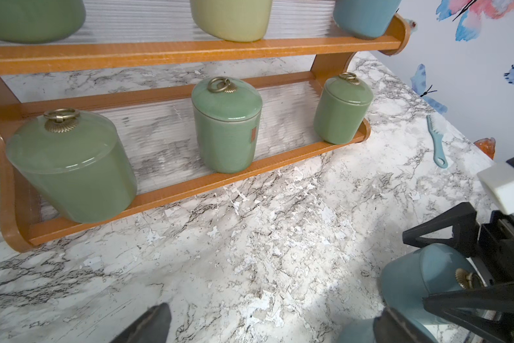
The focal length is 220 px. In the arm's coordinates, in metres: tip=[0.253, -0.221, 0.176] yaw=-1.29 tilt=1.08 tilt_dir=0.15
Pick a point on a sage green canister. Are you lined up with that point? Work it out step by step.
Sage green canister: pixel (64, 149)
Where the gripper would land if lowered vertically: (233, 334)
Gap right in the image ≈ -0.154 m
Gap up in the image ≈ 0.111 m
Image right, in the arm's axes = (cos(yaw), sin(yaw)) = (cos(-1.29), sin(-1.29)) = (0.277, -0.961)
Image up, in the arm's axes = (-sin(yaw), cos(yaw)) = (0.961, 0.277)
Move = gap right × image right + gap up × image up = -0.154 × (0.277, -0.961) + 0.111 × (0.961, 0.277) = (0.064, 0.179) m
New position = tip + move = (0.253, -0.221) + (0.064, 0.179) = (0.317, -0.042) m
Length of the move = √(0.064² + 0.179²) = 0.190 m
Lined up (within 0.02 m)? 0.190 ≥ 0.02, so no
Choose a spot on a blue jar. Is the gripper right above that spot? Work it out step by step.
Blue jar: pixel (364, 12)
Where the gripper would land if lowered vertically: (233, 334)
Gap right in the image ≈ 0.106 m
Gap up in the image ≈ 0.292 m
Image right, in the arm's axes = (cos(yaw), sin(yaw)) = (cos(-1.29), sin(-1.29)) = (0.277, -0.961)
Image up, in the arm's axes = (-sin(yaw), cos(yaw)) = (0.961, 0.277)
Move = gap right × image right + gap up × image up = 0.106 × (0.277, -0.961) + 0.292 × (0.961, 0.277) = (0.310, -0.021) m
New position = tip + move = (0.253, -0.221) + (0.310, -0.021) = (0.563, -0.242) m
Length of the move = √(0.310² + (-0.021)²) = 0.311 m
Lined up (within 0.02 m)? 0.311 ≥ 0.02, so no
